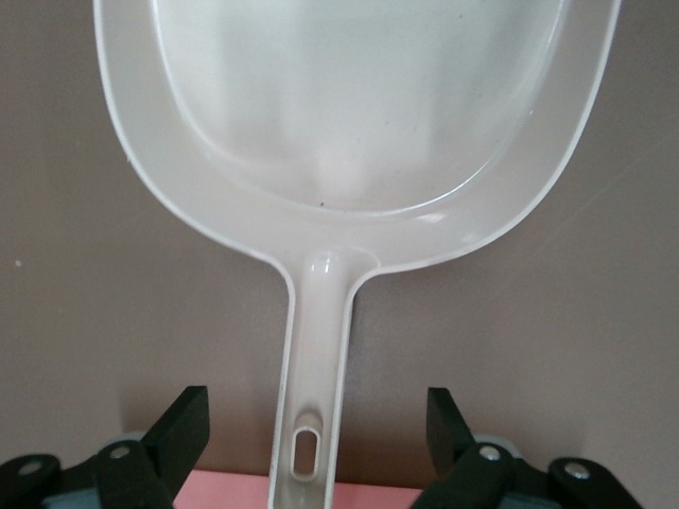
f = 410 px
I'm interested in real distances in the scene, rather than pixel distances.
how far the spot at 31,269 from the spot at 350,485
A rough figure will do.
About 0.27 m.
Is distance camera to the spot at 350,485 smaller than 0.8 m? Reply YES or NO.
YES.
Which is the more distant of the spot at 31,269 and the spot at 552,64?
The spot at 31,269.
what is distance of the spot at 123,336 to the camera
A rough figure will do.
About 0.28 m.
